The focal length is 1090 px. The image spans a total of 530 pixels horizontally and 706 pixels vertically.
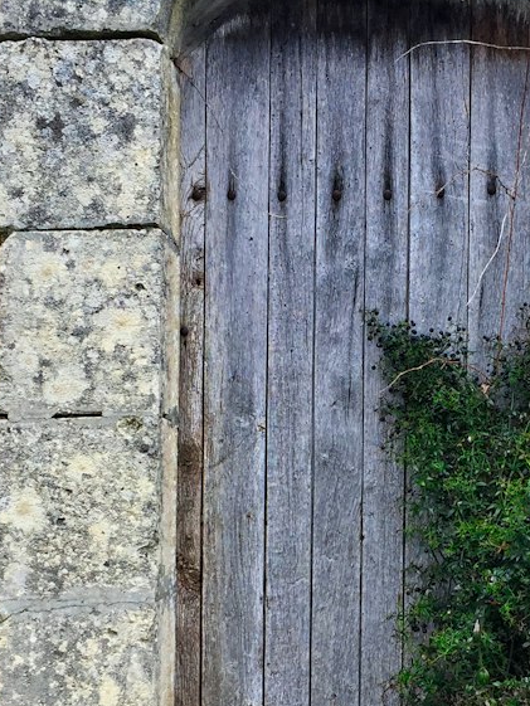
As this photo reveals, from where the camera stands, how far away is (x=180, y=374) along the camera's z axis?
2751mm

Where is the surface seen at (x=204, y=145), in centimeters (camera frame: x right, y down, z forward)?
(-14, -50, 285)

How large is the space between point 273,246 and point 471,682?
3.85 ft

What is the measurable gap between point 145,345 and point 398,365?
0.63 m

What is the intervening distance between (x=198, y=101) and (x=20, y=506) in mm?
1119

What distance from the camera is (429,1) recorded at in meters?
2.85

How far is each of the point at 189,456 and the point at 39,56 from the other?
3.10 ft

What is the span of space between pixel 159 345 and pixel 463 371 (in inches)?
28.4

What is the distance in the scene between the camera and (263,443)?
8.93ft

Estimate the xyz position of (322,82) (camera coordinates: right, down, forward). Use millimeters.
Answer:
(152, -661, 2856)

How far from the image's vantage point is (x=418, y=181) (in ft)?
9.12

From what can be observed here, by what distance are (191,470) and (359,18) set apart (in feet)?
3.93

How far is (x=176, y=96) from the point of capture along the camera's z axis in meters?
2.78

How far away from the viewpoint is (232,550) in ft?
8.84

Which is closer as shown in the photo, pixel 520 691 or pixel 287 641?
pixel 520 691

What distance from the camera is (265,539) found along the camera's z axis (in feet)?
8.81

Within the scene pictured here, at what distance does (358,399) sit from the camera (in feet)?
8.88

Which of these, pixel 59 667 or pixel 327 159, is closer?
pixel 59 667

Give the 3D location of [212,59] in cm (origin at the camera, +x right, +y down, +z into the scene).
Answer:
(-12, -71, 290)

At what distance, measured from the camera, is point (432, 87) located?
9.24 ft
